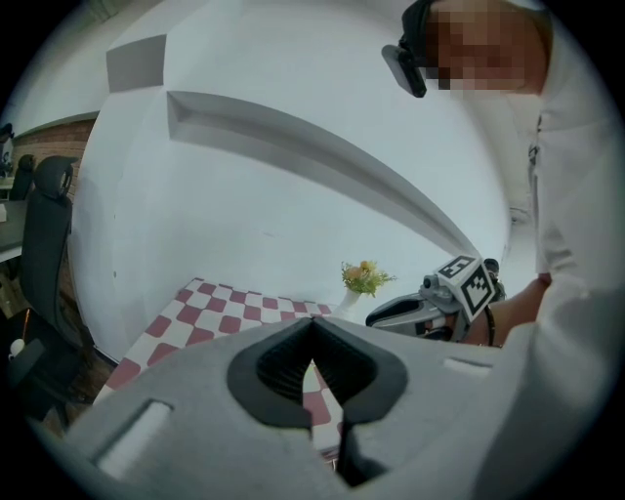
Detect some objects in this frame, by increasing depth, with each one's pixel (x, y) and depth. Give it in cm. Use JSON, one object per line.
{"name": "yellow flower bouquet", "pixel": [365, 278], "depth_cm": 48.8}
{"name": "white flower vase", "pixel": [345, 311], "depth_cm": 51.5}

